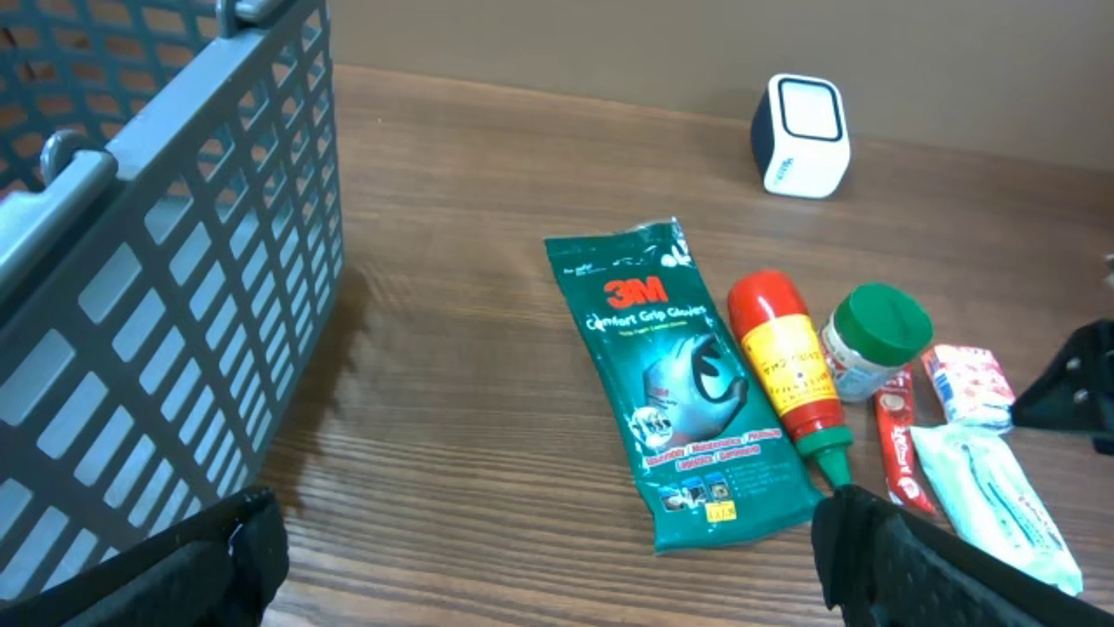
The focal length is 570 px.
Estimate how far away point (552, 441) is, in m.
0.420
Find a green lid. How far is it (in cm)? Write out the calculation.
Position in the image: (883, 324)
Edge pixels: (852, 293), (914, 356)
Apparent size = √((914 - 852)² + (356 - 293)²) = 88 px
True size ≈ 6.3 cm
Distance = focal length · true size / apparent size = 570 · 6.3 / 88 = 40.8 cm
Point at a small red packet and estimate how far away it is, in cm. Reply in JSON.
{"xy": [895, 394], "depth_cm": 47.8}
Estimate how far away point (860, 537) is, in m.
0.086
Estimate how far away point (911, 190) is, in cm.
69.2
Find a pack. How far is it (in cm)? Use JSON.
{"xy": [724, 486], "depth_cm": 38.9}
